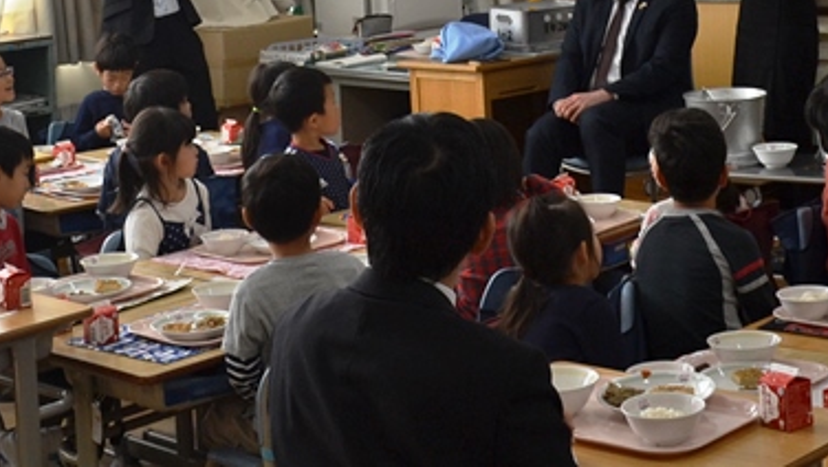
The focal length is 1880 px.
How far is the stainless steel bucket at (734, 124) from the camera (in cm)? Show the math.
Edge pixels: (737, 86), (737, 167)
Real size: about 25.5 cm
Apparent size = 167 - 86 = 81 px
Distance = focal length * real size / apparent size = 1880 * 25.5 / 81 = 591.9 cm
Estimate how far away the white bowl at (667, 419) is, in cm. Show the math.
Edge pixels: (621, 407), (704, 407)
Real size: about 11.8 cm
Apparent size = 704 - 621 = 83 px
Distance = focal length * real size / apparent size = 1880 * 11.8 / 83 = 267.3 cm
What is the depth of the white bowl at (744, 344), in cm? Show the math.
Edge pixels: (707, 344), (782, 340)
Real size: about 12.8 cm
Apparent size = sqrt((782 - 707)^2 + (344 - 340)^2) = 75 px
Distance = focal length * real size / apparent size = 1880 * 12.8 / 75 = 320.9 cm
